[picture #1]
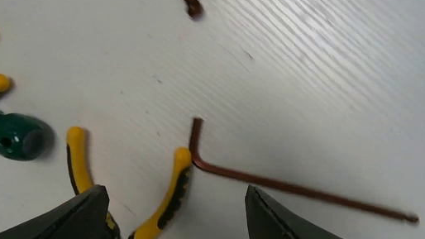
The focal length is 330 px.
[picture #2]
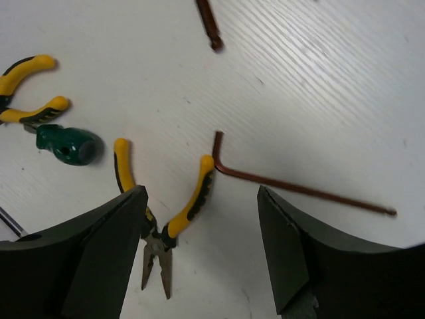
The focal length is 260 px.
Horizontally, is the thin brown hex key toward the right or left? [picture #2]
right
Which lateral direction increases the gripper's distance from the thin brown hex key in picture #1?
left
